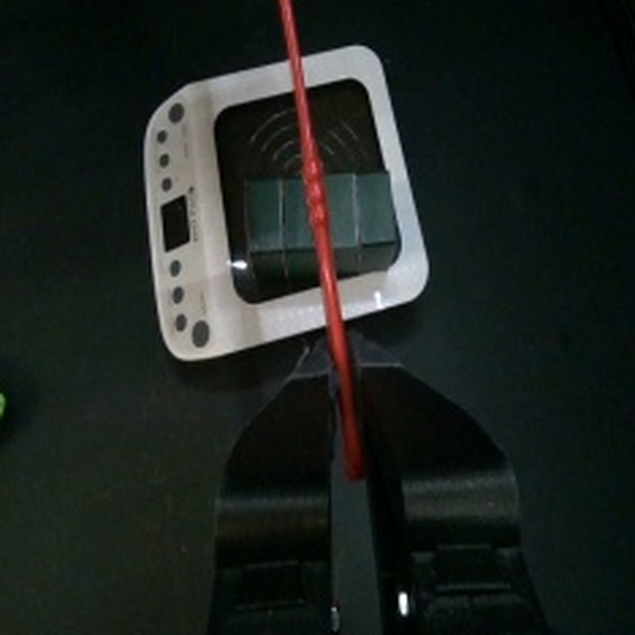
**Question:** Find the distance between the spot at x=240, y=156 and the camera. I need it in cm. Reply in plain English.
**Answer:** The spot at x=240, y=156 lies at roughly 29.2 cm from the camera.

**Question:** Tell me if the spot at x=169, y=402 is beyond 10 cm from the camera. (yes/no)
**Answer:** yes

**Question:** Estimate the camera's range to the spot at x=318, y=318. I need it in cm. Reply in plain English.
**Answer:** The z-distance from the camera to the spot at x=318, y=318 is 27.1 cm.

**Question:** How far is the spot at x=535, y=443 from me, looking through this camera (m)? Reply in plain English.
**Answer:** The camera is separated from the spot at x=535, y=443 by 0.285 m.

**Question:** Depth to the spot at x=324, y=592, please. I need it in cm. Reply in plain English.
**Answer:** Measured from the camera, the spot at x=324, y=592 is 7.0 cm away.

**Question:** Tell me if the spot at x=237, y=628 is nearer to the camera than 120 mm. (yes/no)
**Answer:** yes

